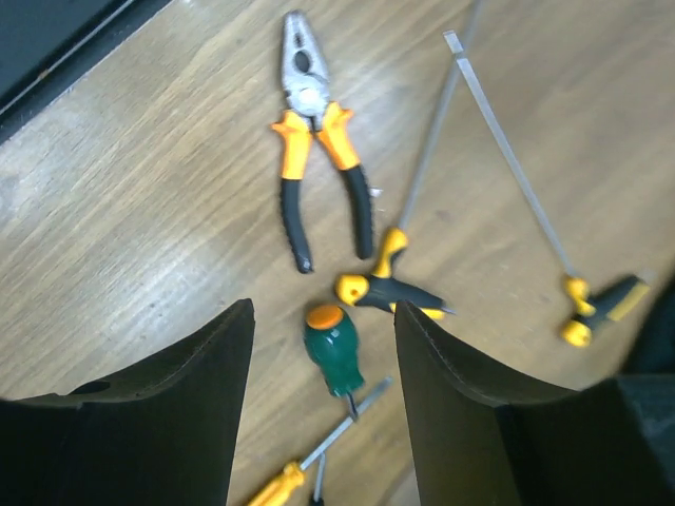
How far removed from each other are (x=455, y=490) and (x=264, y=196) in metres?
0.196

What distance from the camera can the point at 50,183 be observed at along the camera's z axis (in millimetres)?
214

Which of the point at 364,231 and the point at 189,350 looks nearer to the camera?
the point at 189,350

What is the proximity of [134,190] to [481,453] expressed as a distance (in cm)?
22.1

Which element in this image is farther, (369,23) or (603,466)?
(369,23)

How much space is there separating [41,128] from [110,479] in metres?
0.211

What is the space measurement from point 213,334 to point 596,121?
0.298 m

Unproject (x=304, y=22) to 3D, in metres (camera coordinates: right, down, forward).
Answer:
(-0.019, -0.122, 0.215)

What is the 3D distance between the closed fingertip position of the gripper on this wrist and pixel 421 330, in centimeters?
4.8

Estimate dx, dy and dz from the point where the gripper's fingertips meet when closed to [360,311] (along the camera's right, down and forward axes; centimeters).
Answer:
(1.9, 1.9, 13.2)

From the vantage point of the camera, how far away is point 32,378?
0.240 m

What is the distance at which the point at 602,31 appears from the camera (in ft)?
0.874

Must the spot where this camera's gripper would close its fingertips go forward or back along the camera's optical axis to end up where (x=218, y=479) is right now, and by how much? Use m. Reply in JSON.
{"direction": "back", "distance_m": 0.044}

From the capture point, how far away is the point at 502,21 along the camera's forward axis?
0.814 ft

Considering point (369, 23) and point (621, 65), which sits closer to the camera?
point (369, 23)

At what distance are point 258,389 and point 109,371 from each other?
3.66 inches

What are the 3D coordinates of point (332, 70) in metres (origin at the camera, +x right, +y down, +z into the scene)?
(-0.004, -0.104, 0.232)

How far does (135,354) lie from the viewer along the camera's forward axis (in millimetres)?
252

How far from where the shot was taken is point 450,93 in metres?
0.253

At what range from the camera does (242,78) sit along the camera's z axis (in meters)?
0.222

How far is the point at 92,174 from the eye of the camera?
218 millimetres

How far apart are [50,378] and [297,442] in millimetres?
165

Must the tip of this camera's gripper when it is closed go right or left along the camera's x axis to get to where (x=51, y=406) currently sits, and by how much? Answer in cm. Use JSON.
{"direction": "left", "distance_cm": 2.6}

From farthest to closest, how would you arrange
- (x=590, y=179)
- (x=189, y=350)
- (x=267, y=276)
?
1. (x=590, y=179)
2. (x=267, y=276)
3. (x=189, y=350)

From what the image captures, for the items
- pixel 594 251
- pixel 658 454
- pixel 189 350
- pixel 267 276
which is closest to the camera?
pixel 658 454

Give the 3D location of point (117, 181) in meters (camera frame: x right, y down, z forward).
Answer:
(-0.120, -0.040, 0.222)

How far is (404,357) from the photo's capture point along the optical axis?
0.127m
